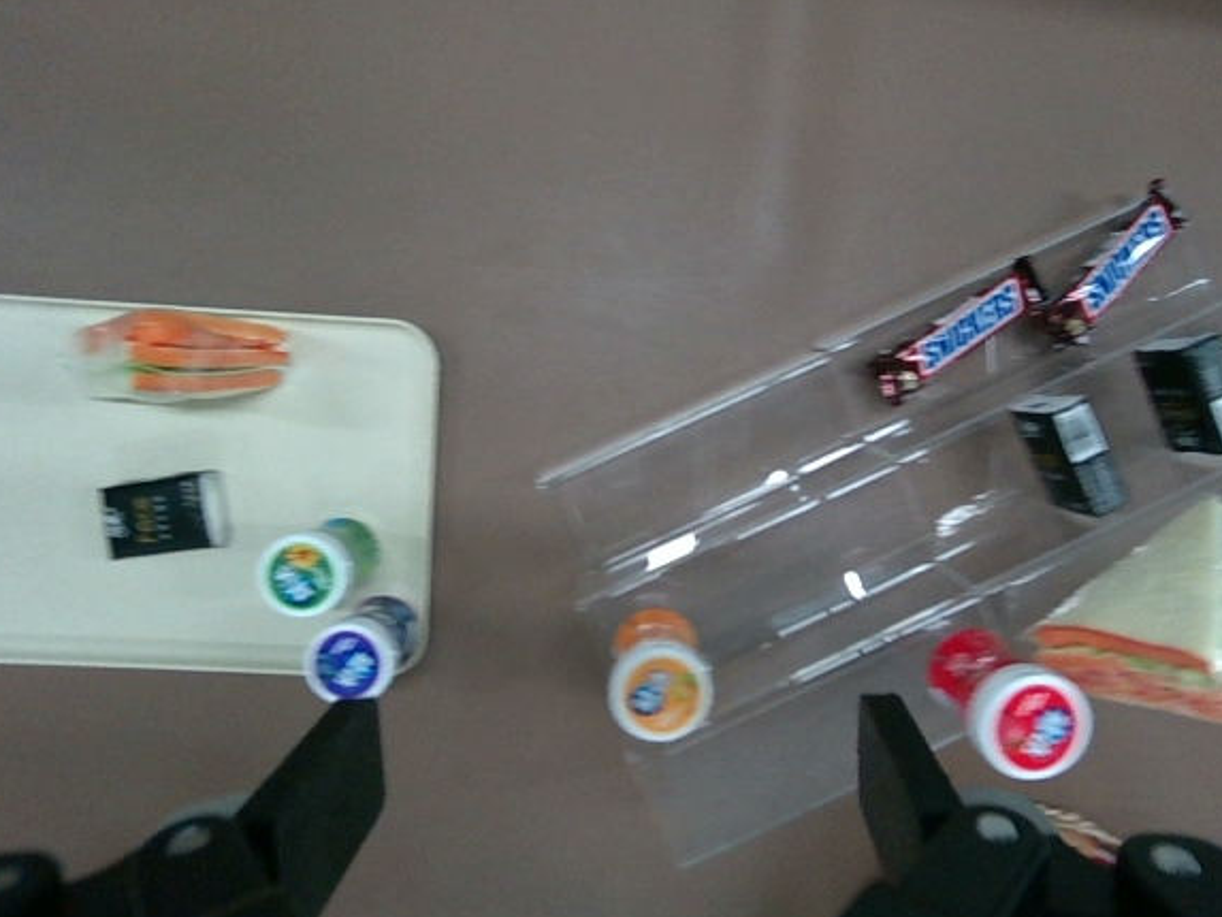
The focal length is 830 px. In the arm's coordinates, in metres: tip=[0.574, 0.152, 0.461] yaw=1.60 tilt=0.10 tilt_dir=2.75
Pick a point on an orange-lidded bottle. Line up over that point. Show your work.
Orange-lidded bottle: at (662, 692)
Where the gripper would land: (645, 470)
Error right in the image: about 0.008 m
Error up in the image: about -0.107 m
Image right, in the arm's axes = (cos(yaw), sin(yaw)) = (cos(1.60), sin(1.60)) = (-0.029, 1.000)
Image up, in the arm's axes = (-sin(yaw), cos(yaw)) = (-1.000, -0.029)
Move = error right * image right + error up * image up = 0.008 * (-0.029, 1.000) + (-0.107) * (-1.000, -0.029) = (0.107, 0.011) m
Target = tip + move = (0.574, 0.152) + (0.107, 0.011) = (0.681, 0.163) m
Distance to move = sqrt(0.107^2 + 0.011^2) = 0.108 m
Lined up before the move (within 0.02 m)? 0.108 >= 0.02, so no
